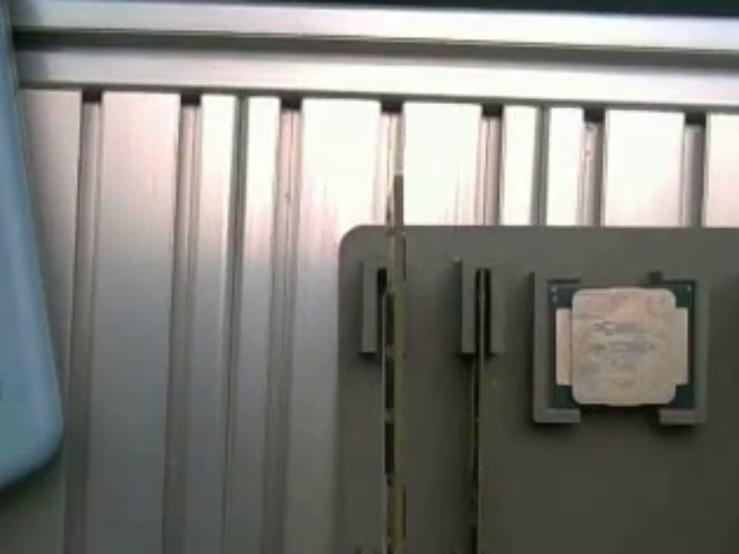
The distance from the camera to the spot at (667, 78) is 15 inches.
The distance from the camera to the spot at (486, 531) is 14 inches.
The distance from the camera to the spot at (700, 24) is 15 inches.
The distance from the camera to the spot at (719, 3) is 48 inches.
